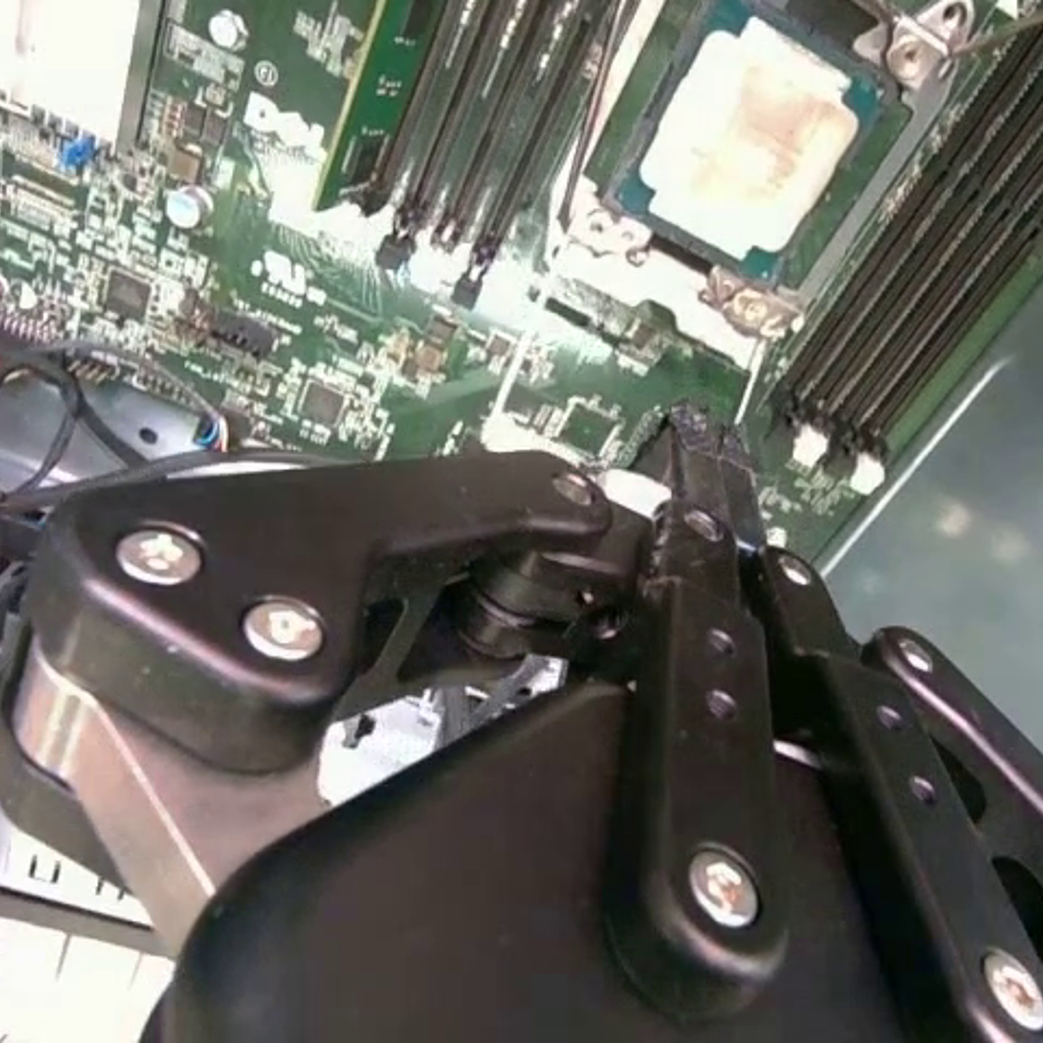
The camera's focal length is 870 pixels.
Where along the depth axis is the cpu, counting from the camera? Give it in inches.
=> It's roughly 8.1 inches from the lens.
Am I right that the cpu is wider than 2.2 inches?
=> no
